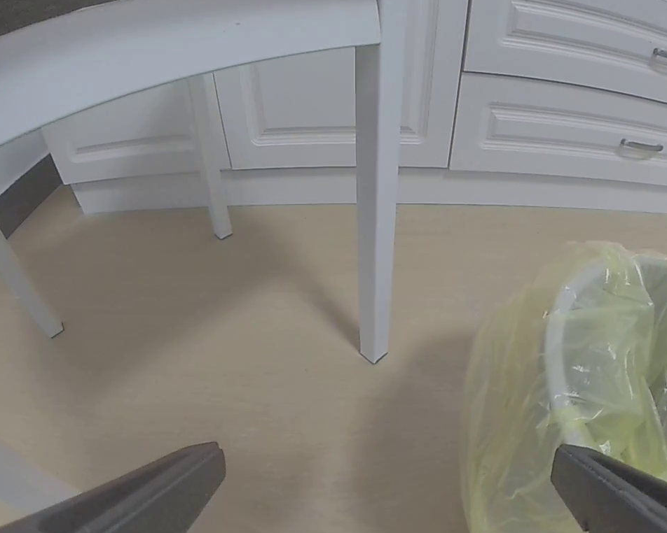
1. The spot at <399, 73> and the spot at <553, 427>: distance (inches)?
9.2 in
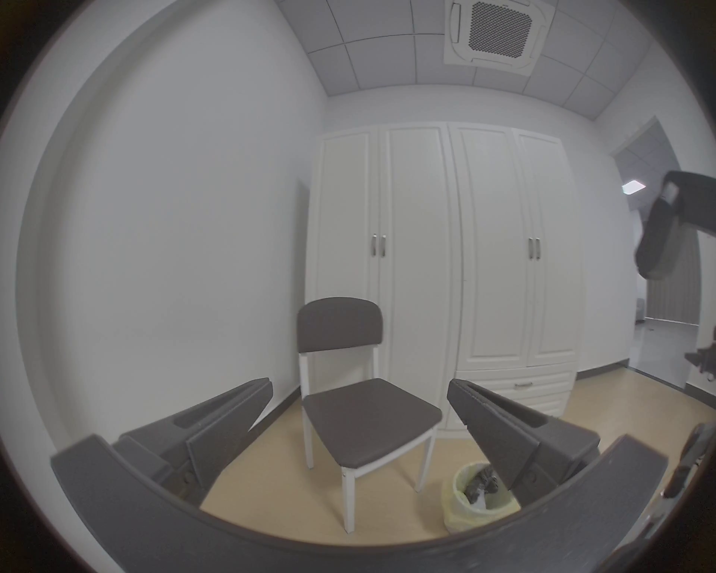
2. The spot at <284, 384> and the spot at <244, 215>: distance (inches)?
41.3 in
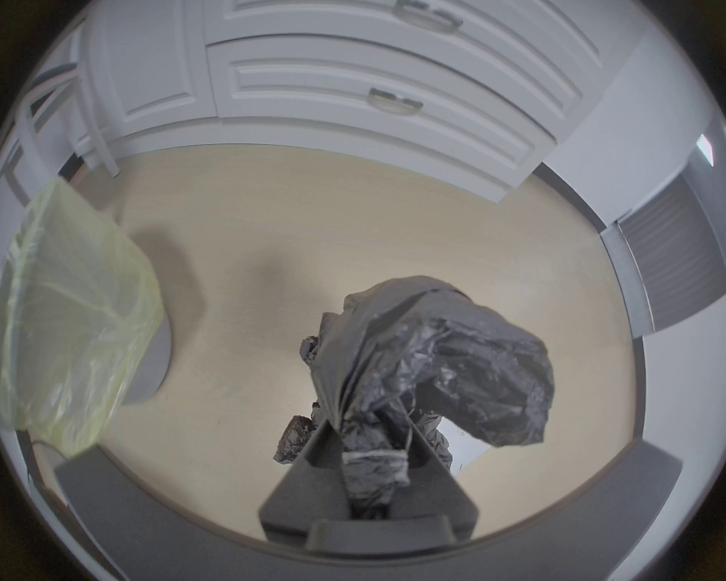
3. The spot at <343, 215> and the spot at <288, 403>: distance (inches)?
12.8 in
